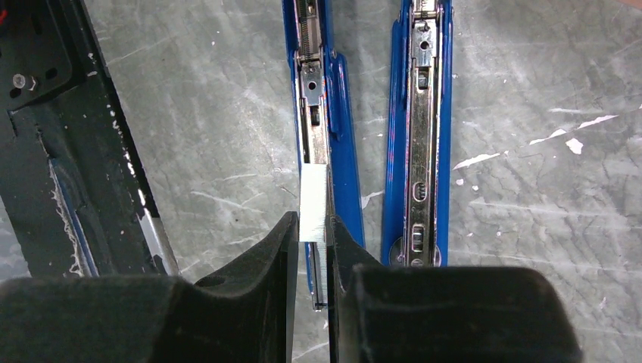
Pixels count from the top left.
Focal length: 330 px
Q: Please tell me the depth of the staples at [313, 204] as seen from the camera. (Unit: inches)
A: About 5.6 in.
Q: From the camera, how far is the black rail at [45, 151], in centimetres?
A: 23.7 cm from the camera.
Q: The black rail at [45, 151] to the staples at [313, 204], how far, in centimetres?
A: 22.3 cm or so.
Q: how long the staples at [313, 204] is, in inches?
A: Estimated 1.3 in.
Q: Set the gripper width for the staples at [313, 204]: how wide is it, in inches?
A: Approximately 0.4 in.
